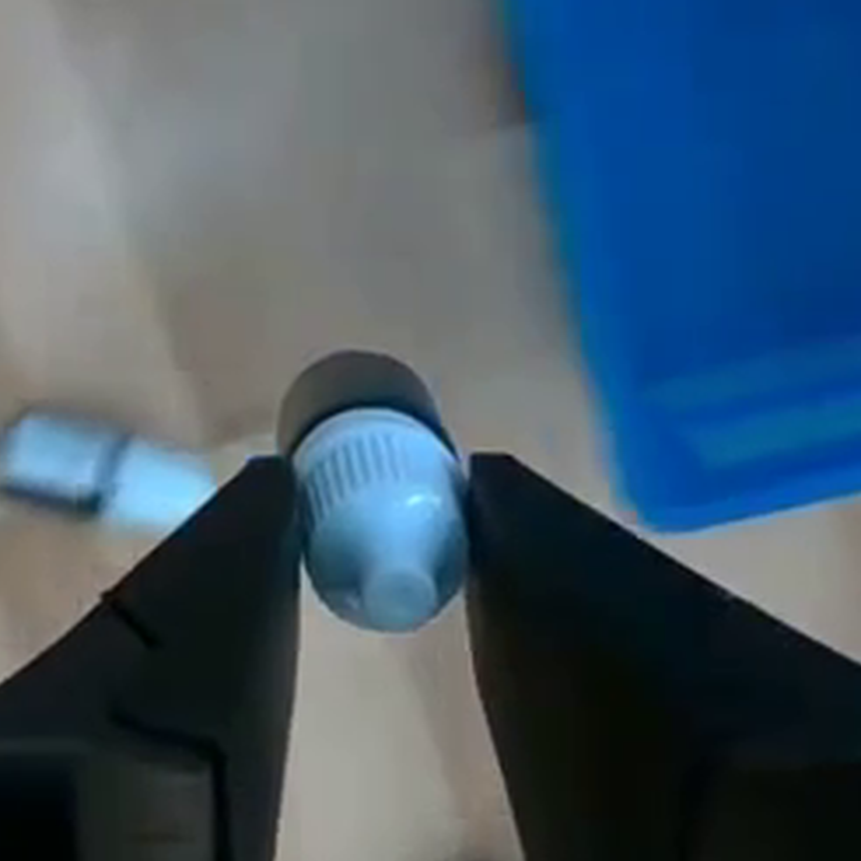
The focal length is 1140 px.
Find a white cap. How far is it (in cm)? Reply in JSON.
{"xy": [376, 463], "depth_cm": 10.1}
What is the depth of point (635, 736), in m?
0.07
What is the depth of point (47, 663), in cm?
6.8
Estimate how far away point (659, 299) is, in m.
0.23
